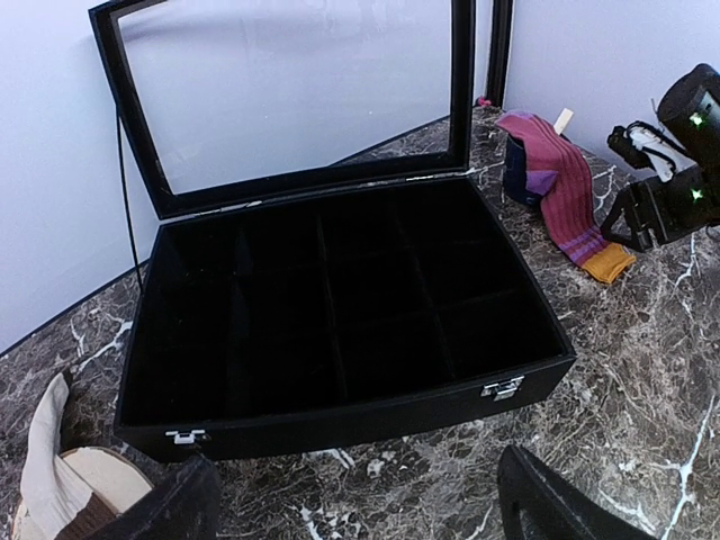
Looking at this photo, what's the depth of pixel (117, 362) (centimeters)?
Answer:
Approximately 36.3 cm.
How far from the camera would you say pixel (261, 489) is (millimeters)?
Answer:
Approximately 273 mm.
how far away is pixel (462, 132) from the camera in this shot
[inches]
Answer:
Approximately 15.2 in.
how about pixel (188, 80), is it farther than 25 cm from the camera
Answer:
Yes.
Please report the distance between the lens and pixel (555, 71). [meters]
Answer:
Approximately 0.620 m.
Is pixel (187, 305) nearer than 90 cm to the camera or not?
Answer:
Yes.
